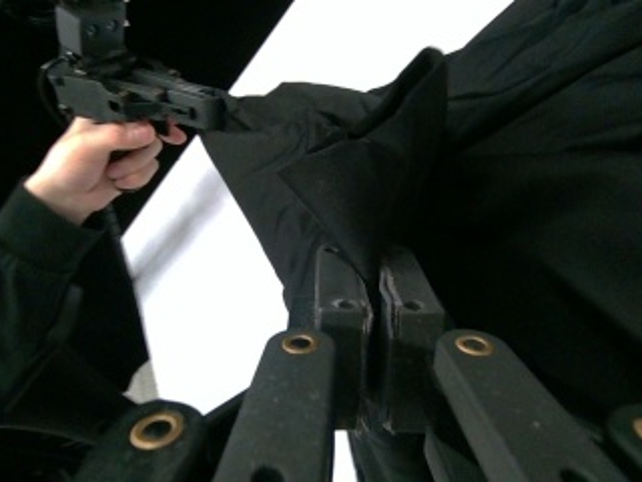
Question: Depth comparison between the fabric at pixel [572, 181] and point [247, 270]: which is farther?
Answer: point [247, 270]

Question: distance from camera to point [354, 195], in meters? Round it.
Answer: 0.11 m

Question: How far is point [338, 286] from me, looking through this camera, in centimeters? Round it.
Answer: 9 cm

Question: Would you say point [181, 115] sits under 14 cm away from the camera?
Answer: no

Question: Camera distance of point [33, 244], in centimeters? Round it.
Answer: 38 cm

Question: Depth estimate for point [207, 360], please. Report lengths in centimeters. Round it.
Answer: 29 cm

